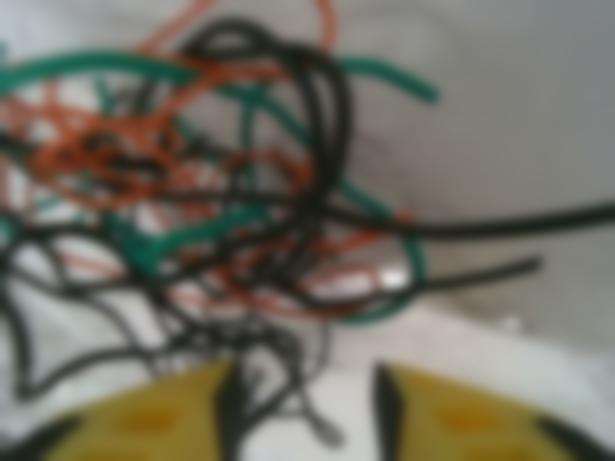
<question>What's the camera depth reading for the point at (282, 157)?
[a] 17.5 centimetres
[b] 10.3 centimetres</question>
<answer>b</answer>
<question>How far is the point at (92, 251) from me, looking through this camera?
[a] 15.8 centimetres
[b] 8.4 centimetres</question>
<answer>a</answer>
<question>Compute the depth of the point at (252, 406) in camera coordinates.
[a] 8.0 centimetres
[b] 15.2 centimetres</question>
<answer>b</answer>
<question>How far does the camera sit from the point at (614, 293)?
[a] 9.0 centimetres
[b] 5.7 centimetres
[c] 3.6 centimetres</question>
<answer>a</answer>
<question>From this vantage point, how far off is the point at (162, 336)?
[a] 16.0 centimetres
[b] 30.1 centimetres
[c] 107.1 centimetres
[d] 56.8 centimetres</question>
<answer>a</answer>
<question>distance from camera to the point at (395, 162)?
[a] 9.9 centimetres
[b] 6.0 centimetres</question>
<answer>a</answer>
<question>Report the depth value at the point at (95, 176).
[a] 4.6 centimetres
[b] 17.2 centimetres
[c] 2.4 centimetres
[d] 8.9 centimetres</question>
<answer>d</answer>
